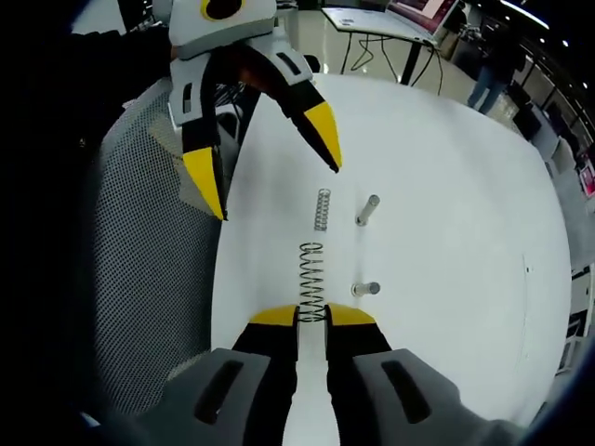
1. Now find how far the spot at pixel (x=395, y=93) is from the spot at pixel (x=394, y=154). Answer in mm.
Approximately 224 millimeters
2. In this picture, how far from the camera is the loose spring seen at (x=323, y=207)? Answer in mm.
Approximately 253 millimeters
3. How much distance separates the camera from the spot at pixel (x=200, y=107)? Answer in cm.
Approximately 10.0 centimeters
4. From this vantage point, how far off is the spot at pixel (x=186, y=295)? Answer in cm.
Approximately 21.3 centimeters
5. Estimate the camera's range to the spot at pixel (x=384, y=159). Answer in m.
Approximately 0.285 meters
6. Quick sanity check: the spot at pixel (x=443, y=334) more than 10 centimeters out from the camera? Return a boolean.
True
